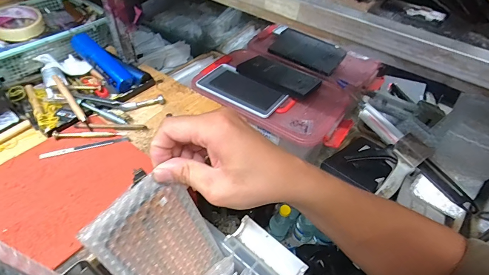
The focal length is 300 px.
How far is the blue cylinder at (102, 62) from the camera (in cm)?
56.8
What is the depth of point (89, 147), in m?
0.475
